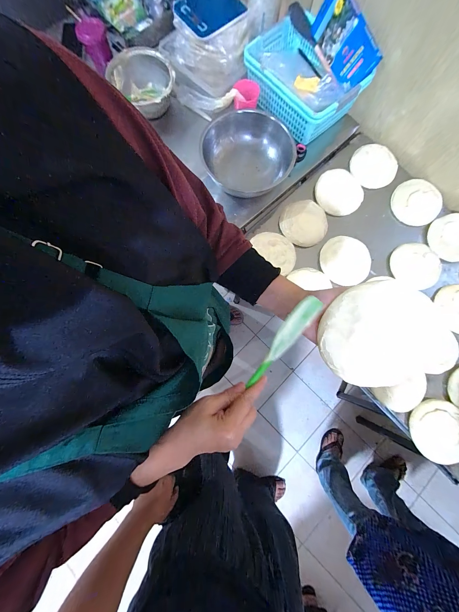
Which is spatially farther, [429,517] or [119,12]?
[429,517]

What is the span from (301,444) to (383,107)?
1452 mm

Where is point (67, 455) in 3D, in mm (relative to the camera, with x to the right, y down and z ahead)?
(-129, 119, 178)

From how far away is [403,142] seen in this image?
2.298 feet

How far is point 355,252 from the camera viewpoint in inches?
26.26

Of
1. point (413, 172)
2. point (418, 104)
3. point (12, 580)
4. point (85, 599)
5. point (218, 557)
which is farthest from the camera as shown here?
point (413, 172)

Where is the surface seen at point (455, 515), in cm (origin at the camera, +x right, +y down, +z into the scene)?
(110.4, 101.9, 108.8)

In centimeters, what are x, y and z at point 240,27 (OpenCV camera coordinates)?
(3.1, -79.9, 63.9)

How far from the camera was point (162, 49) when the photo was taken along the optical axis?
67.4 cm

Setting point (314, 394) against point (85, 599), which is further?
point (314, 394)

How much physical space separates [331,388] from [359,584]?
33.65 inches

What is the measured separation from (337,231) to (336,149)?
0.879 feet

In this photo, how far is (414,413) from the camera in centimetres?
58.6

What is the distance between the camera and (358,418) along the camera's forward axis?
1.194 m

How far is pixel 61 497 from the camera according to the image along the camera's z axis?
0.184 meters

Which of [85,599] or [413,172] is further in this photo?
[413,172]

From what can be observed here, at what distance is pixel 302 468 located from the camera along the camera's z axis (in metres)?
1.164

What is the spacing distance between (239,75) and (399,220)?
652 mm

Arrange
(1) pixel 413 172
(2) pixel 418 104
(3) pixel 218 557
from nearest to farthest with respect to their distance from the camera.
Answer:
(3) pixel 218 557, (2) pixel 418 104, (1) pixel 413 172

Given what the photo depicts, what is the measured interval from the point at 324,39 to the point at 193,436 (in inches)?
40.27

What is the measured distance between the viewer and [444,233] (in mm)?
683

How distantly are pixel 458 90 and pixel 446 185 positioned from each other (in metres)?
0.226

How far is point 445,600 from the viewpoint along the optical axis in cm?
50.1
